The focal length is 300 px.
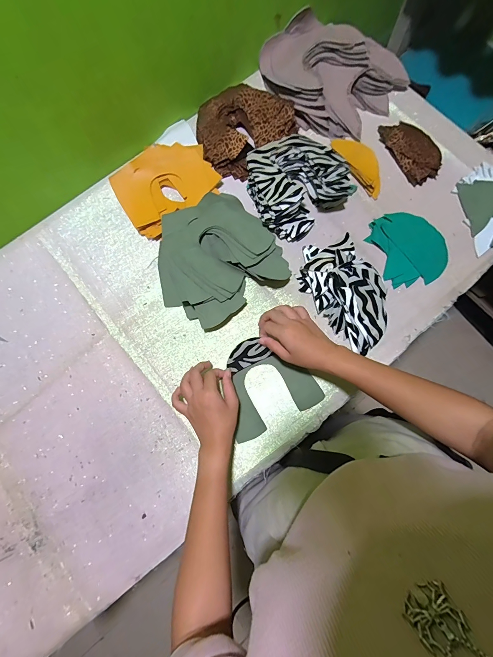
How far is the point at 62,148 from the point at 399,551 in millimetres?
731

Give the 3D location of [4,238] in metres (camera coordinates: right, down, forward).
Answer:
(-0.469, -0.175, 0.577)

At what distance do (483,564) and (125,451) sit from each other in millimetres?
461

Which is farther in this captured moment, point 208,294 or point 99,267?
point 99,267

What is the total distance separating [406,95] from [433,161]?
158 mm

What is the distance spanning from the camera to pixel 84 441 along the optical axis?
1.611 ft

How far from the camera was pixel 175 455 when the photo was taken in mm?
483

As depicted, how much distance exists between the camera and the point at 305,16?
1.989ft

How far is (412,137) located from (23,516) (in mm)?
950

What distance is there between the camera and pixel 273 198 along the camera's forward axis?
522 millimetres

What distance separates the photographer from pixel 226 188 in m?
0.588

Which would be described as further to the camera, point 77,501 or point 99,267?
point 99,267

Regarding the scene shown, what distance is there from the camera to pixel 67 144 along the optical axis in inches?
21.38

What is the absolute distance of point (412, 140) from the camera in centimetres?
57.4

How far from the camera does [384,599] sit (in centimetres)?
18.3

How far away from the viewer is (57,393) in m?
0.510

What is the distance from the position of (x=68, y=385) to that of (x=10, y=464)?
0.499ft

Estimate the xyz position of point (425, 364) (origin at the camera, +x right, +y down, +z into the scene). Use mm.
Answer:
(634, 128, 1053)

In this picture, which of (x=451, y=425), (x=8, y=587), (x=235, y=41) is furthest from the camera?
(x=235, y=41)

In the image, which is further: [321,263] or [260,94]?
[260,94]

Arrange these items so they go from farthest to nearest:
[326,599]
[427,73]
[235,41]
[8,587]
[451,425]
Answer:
[427,73], [235,41], [8,587], [451,425], [326,599]

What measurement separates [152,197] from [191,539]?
1.821ft

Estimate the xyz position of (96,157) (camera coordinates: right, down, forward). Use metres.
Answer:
(-0.298, -0.341, 0.592)
